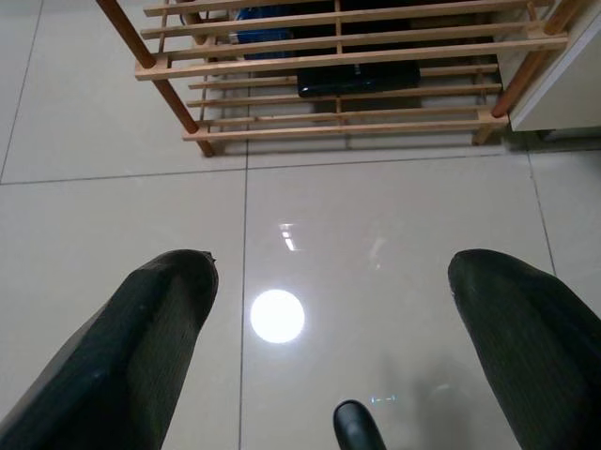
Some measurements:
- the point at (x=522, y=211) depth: 28.7 in
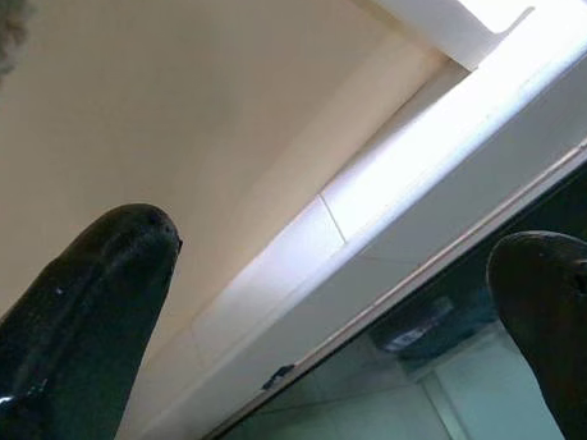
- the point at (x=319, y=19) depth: 14.6 in
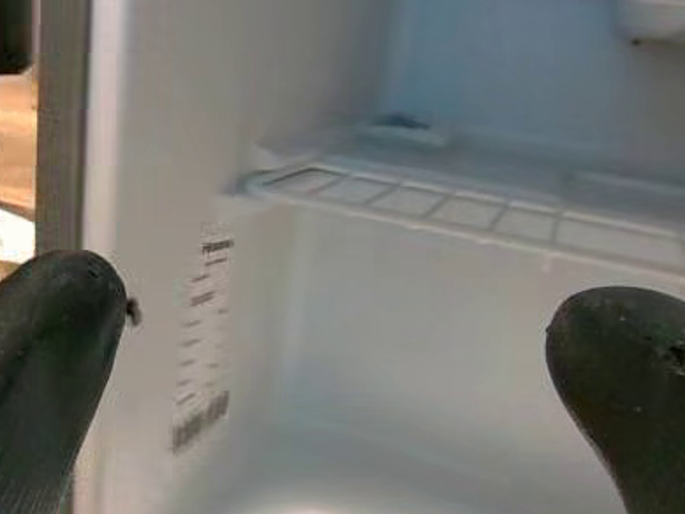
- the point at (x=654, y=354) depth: 3.2 in
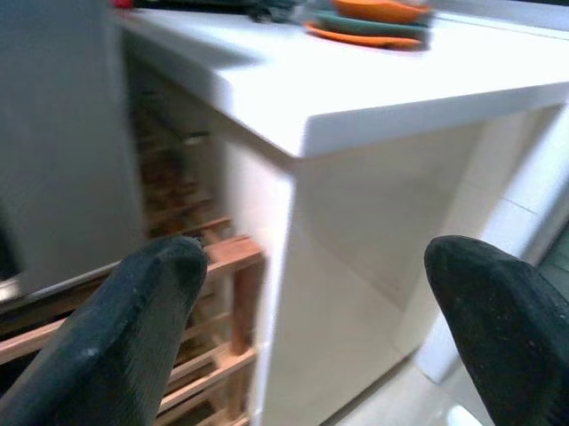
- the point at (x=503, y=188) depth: 25.9 in
